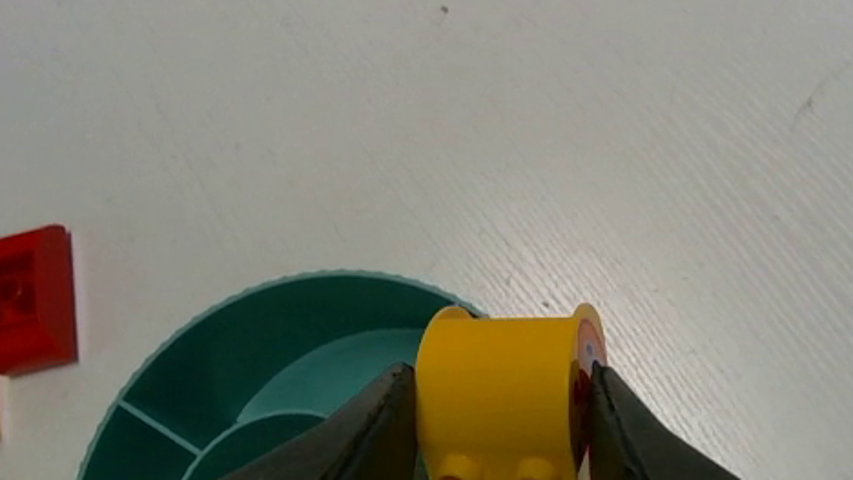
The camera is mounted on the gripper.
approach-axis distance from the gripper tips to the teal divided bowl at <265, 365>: 5.0 cm
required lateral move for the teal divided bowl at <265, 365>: left
